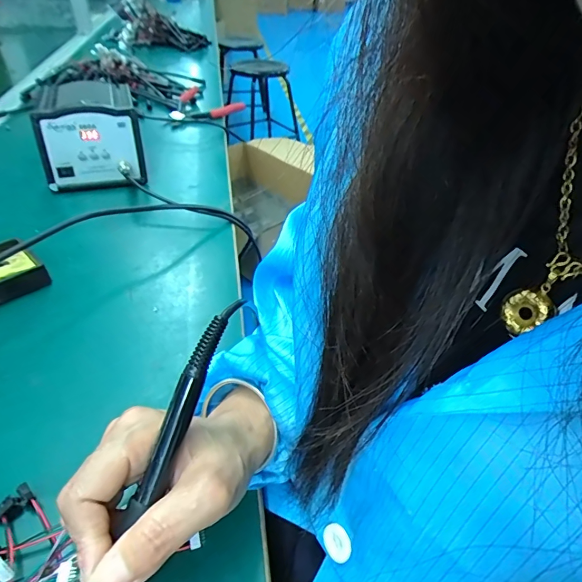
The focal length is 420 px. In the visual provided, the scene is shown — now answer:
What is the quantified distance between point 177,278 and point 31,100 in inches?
28.58

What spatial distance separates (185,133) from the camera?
824 millimetres

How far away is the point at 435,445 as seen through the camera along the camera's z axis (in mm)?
172

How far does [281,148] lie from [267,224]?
0.708 m

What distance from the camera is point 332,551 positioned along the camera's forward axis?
243 millimetres

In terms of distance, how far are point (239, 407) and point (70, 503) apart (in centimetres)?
11.2

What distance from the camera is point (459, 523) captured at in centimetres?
16.4

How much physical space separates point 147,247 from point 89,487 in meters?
0.359

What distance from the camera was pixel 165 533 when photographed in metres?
0.184

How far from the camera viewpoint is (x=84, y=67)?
0.983 m

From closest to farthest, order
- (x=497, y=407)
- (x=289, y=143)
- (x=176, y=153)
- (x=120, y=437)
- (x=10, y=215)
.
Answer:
1. (x=497, y=407)
2. (x=120, y=437)
3. (x=10, y=215)
4. (x=176, y=153)
5. (x=289, y=143)

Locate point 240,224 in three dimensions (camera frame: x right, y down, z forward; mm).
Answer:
(-70, -92, 577)

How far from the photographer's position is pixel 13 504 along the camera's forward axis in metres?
0.264

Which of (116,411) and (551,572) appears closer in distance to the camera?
(551,572)

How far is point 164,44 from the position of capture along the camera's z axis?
1536 mm

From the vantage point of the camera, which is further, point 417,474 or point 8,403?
point 8,403

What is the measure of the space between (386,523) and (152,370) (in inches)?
9.35

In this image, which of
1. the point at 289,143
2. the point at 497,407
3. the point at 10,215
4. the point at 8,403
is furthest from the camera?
the point at 289,143

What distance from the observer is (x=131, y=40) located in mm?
1504

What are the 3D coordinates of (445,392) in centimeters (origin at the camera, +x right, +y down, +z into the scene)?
(5.6, 3.7, 15.2)

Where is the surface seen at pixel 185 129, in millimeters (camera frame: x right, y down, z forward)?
(-212, -324, 839)

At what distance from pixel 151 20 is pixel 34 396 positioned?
1.649m
